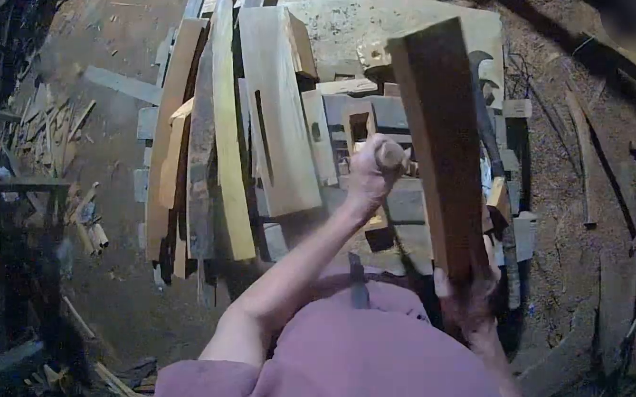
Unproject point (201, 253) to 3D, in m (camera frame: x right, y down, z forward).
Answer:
(-0.251, 0.121, 0.590)

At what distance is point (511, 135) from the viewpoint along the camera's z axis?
4.034 ft

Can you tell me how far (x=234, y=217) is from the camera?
0.56m

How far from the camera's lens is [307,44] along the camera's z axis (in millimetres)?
616

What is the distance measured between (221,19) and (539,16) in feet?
6.06

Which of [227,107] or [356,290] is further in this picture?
[227,107]

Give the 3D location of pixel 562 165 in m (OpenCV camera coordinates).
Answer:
(1.319, -0.148, 1.168)

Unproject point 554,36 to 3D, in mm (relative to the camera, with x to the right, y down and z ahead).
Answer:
(1446, -975, 1144)

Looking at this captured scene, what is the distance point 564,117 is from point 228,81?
1668 millimetres

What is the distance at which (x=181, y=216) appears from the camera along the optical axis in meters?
0.57

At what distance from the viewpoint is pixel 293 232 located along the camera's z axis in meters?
0.63

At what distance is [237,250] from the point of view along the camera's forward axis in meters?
0.56

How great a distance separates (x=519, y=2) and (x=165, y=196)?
2.01m

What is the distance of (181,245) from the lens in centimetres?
58.7

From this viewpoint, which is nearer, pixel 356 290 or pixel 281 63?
pixel 356 290

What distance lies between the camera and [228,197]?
21.76 inches

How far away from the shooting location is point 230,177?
552mm

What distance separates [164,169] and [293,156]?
10.54 inches

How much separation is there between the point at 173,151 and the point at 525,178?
1.53 meters

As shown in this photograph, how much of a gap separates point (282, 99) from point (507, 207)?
535 millimetres
